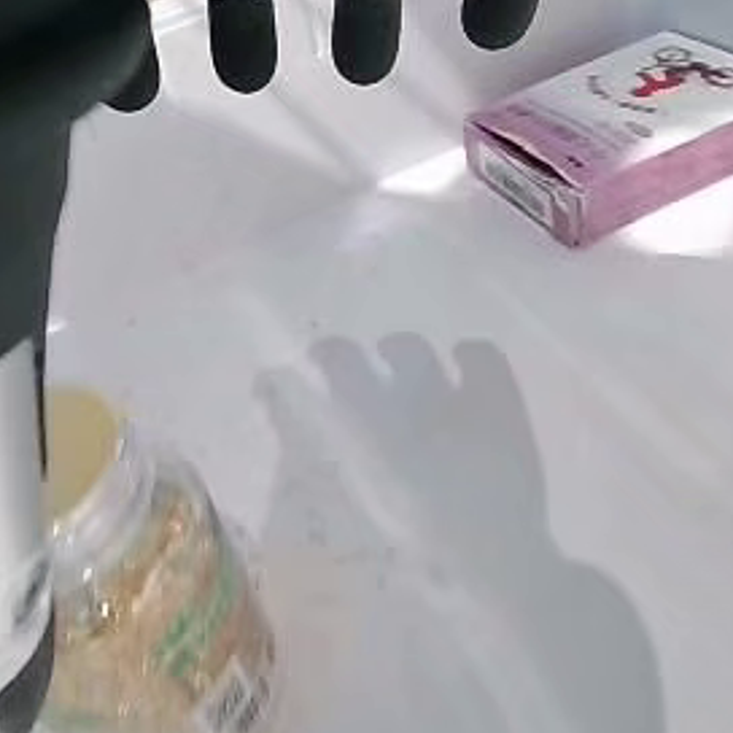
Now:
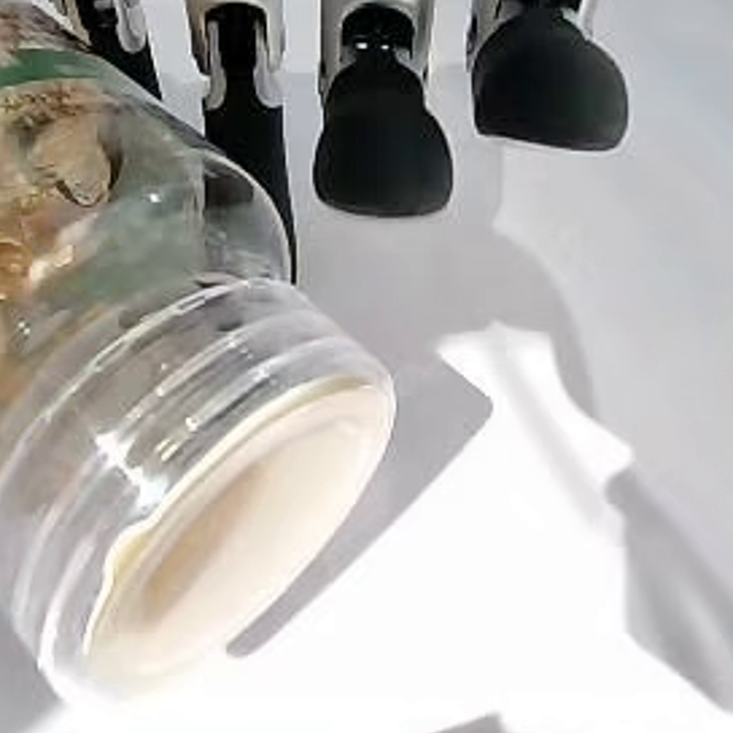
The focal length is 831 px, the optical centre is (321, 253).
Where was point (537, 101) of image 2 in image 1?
moved
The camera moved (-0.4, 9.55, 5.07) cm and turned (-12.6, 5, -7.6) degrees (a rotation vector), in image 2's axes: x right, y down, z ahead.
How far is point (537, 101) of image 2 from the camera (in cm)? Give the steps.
In image 1: it moved, so can't triangulate
Depth ≈ 10.0 cm
